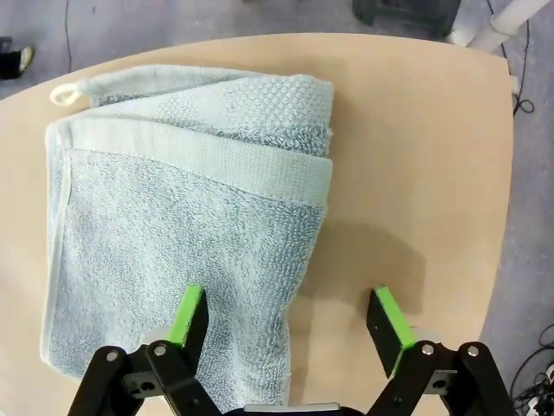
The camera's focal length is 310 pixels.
Q1. I'd like to know the distance between the spot at 81,195 and the spot at 168,68. I need it in centimeters.
A1. 8.8

Q2. Looking from the camera, how much further away is the spot at 136,16 than the spot at 53,256, in centimeters?
A2. 92.7

Q3. distance from camera to the spot at 293,98, in centimeters?
A3. 10.9

Q4. In this picture, how far from the camera is the spot at 88,381, in centimeters?
A4. 7.6

Q5. Need depth of the spot at 112,217 from the camera. I need it in centimeters.
A5. 15.3

Q6. What distance separates the spot at 53,256 from the spot at 88,381, in centimeters?
A6. 12.5

